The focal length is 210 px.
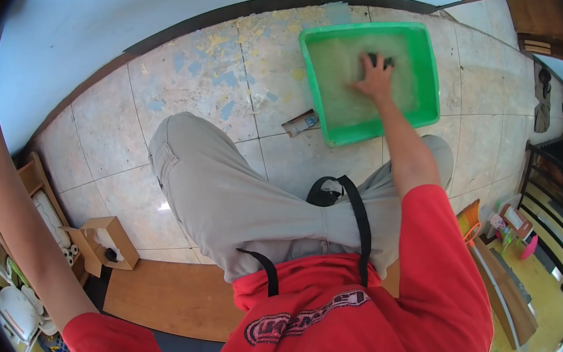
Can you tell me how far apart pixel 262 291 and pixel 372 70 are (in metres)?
0.60

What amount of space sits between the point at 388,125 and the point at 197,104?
1.742ft

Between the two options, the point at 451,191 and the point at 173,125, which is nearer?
the point at 173,125

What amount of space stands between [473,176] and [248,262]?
1.09m

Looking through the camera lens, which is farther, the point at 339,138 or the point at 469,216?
the point at 469,216

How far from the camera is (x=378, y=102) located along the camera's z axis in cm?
43.6

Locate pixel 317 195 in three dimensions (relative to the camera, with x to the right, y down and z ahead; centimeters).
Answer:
(11.8, 6.4, 68.4)

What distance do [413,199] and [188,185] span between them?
332mm

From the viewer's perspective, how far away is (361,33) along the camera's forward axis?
470 millimetres

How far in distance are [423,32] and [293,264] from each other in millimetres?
687

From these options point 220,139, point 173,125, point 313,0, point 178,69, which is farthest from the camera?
point 178,69

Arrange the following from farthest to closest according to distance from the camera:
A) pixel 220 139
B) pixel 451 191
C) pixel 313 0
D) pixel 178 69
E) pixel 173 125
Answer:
pixel 451 191 → pixel 178 69 → pixel 313 0 → pixel 220 139 → pixel 173 125

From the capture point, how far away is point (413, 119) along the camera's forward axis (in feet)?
1.88

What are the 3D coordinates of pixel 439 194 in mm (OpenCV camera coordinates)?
(212, 25, 225)

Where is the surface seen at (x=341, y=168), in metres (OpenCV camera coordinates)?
(0.201, -0.026, 0.693)

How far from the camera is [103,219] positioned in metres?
0.72

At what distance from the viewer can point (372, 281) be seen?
408 millimetres

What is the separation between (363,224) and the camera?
14.82 inches

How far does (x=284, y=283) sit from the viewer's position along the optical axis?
36.8 cm

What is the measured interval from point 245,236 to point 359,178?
1.634 feet

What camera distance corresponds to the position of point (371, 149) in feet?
2.18

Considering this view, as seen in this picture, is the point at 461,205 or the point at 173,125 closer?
the point at 173,125

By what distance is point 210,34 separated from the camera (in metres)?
0.50
